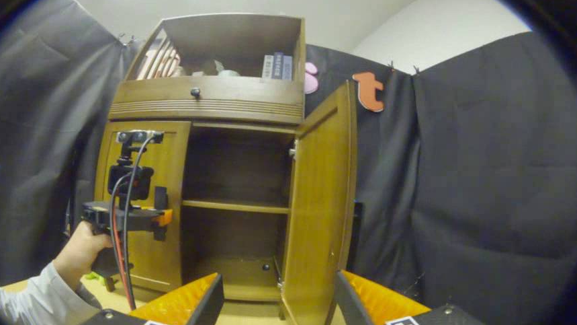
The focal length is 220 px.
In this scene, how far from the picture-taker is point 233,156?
804mm

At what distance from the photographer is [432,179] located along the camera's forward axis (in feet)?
2.996

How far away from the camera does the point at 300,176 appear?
0.465 metres

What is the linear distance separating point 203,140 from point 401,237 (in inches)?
41.56

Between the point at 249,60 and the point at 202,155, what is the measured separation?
0.587 metres

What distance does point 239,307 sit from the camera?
0.484 m

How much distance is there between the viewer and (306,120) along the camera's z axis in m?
0.450

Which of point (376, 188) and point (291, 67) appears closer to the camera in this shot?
point (291, 67)

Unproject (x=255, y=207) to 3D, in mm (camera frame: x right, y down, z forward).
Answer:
(-79, 122, 502)

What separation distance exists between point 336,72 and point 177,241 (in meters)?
1.132

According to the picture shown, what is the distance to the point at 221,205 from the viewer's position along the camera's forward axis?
48.1 centimetres

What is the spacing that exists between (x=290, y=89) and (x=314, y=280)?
0.513 meters

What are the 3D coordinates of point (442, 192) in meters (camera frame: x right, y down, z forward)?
(0.745, 0.136, 0.834)

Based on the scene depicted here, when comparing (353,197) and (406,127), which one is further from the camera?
(406,127)

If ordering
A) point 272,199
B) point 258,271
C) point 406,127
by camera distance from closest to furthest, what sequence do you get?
point 258,271
point 272,199
point 406,127

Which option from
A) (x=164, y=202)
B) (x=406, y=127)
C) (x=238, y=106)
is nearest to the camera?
(x=164, y=202)

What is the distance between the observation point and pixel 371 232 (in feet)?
3.065

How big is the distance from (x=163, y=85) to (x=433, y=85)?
137.4 centimetres

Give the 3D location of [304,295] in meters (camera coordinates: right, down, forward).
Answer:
(0.033, 0.266, 0.318)

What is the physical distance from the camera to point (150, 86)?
48.2 centimetres

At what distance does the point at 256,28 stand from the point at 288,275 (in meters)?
0.999

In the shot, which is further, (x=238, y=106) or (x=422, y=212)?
(x=422, y=212)

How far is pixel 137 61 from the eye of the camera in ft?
1.712
